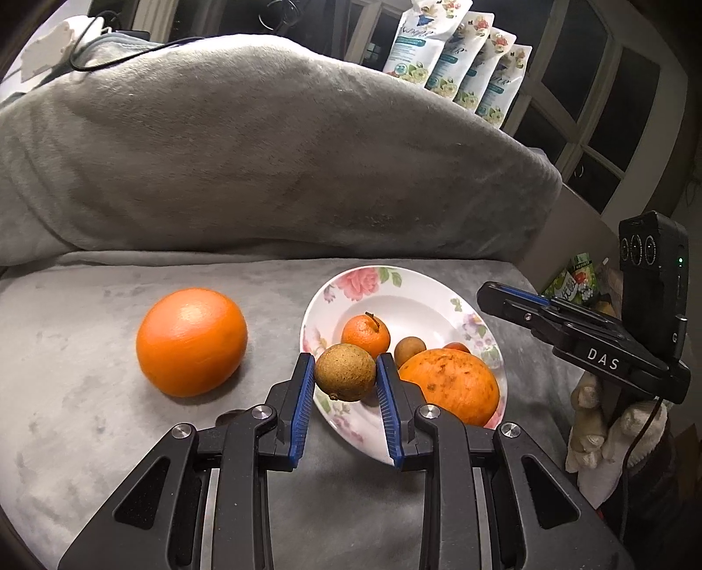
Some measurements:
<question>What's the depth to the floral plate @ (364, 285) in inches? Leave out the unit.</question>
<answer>9.4</answer>
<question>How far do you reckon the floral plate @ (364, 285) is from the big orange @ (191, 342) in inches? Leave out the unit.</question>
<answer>6.0</answer>
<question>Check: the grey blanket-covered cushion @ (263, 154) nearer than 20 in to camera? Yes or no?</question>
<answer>Yes</answer>
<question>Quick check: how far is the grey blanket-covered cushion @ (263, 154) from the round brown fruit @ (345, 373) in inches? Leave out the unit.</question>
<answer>6.7</answer>
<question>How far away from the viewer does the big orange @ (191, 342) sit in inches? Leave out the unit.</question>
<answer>5.0</answer>
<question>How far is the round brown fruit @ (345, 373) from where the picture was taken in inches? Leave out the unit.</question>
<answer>4.3</answer>
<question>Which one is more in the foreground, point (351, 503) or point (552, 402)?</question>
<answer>point (351, 503)</answer>
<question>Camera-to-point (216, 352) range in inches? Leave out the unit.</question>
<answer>5.4</answer>
